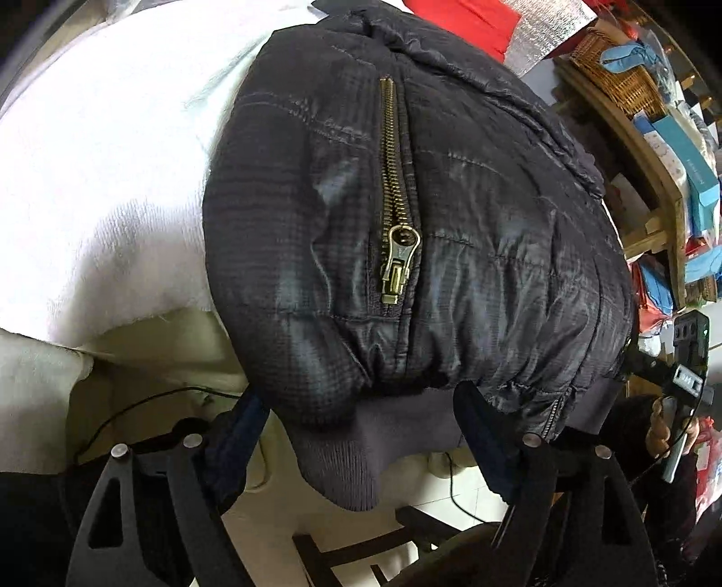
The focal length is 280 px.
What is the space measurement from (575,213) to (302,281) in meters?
0.22

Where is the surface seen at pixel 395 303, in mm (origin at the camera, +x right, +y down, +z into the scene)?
(14, -3, 107)

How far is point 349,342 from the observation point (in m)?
0.10

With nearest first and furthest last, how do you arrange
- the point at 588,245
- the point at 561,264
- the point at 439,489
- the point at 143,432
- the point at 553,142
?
1. the point at 561,264
2. the point at 588,245
3. the point at 553,142
4. the point at 143,432
5. the point at 439,489

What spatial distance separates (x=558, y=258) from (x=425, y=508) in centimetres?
59.7

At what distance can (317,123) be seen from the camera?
102 mm

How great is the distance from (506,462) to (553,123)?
40.5 cm

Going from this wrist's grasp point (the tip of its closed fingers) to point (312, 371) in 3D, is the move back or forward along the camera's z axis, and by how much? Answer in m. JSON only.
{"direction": "back", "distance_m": 0.040}

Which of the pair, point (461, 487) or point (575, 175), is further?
point (461, 487)

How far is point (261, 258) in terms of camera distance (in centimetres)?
8.3

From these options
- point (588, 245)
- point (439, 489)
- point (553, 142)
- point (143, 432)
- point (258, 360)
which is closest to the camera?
point (258, 360)

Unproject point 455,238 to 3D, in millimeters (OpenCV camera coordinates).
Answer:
(42, -31, 112)

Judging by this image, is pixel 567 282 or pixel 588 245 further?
pixel 588 245

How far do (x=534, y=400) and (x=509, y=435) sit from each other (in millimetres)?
136

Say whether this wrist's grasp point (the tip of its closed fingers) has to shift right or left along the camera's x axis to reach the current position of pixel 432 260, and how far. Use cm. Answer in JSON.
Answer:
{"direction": "right", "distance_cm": 3.0}

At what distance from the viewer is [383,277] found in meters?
0.10

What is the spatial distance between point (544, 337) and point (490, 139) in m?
0.13

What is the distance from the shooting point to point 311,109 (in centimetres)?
9.9

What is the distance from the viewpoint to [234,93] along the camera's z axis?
97mm

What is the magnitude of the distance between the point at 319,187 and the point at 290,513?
539 millimetres

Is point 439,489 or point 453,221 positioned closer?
point 453,221

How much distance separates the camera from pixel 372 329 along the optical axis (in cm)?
10.7

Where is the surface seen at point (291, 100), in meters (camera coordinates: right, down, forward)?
(-0.029, -0.089, 0.091)

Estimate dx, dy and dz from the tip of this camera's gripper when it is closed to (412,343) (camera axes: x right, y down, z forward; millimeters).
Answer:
(22, -21, -18)

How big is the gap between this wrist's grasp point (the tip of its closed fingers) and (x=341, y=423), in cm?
3.2

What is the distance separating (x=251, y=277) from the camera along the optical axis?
0.269ft

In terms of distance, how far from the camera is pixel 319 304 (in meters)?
0.10
